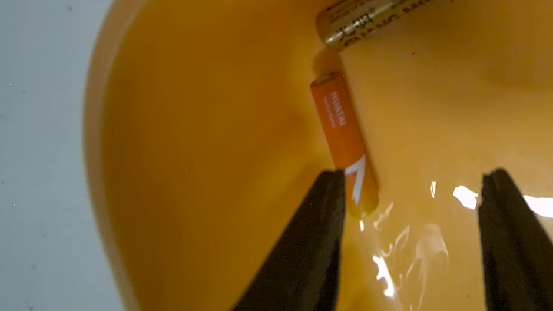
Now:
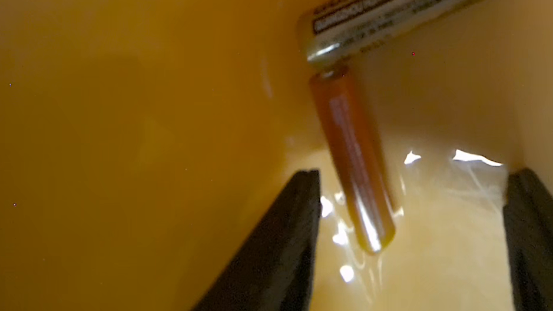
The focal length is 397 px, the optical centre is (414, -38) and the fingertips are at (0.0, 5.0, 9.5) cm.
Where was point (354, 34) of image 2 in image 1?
[354, 24]
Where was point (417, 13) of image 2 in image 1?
[397, 5]
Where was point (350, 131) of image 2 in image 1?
[341, 119]
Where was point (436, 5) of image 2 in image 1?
out of view
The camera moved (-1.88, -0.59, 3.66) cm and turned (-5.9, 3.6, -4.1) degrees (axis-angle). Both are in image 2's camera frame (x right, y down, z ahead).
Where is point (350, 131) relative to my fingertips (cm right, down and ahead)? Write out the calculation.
In image 1: (341, 119)
Lens distortion: small
Corrected for the turn = (341, 119) rotated by (5.9, -3.6, 4.1) degrees = (308, 69)
Shift in y = 69 - 131 = -62 px
Pixels from centre = 69 - (-38) = 107 px
Depth = (focal length · move down - pixels from centre · move ahead) / shift = (397 · (-0.59) - 107 · 3.66) / (-62) = (-234.23 - 391.62) / (-62) = -625.85 / (-62) = 10.1 cm
Right of the camera ≈ -1.6 cm
Down from the camera ≈ 4.0 cm
Offset = (right, down, depth) - fingertips = (-1.6, 4.0, 10.1) - (0.0, 5.0, 9.5) = (-1.6, -1.0, 0.6) cm
Is that point where the fingertips would close? maybe
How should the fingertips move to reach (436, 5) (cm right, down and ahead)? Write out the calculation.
In image 1: out of view, so can't triangulate
Estimated depth ≈ 8.3 cm
Right of the camera = (x - centre x) · depth / focal length = (436 - 414) · 8.3 / 397 = 0.5 cm
Down from the camera = (y - centre y) · depth / focal length = (5 - (-38)) · 8.3 / 397 = 0.9 cm
Offset = (right, down, depth) - fingertips = (0.5, 0.9, 8.3) - (0.0, 5.0, 9.5) = (0.5, -4.1, -1.2) cm
Is that point where the fingertips would close? no
